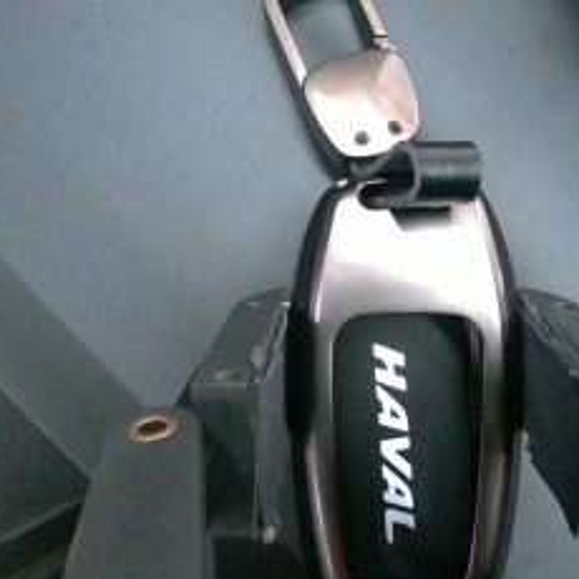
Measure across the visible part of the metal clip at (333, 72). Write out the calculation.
Actual size ≈ 2.1 cm
Edges: (298, 87), (395, 47)
Size in pixels = √((395 - 298)² + (87 - 47)²) = 105 px
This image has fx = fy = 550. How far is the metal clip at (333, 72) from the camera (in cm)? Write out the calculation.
Distance from the camera = focal length · actual size / size in pixels = 550 · 2.1 / 105 = 11.0 cm
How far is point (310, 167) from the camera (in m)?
0.113
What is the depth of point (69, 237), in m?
0.108
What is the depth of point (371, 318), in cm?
8.5
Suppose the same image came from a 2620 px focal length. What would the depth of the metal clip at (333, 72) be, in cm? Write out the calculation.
Distance from the camera = focal length · actual size / size in pixels = 2620 · 2.1 / 105 = 52.4 cm
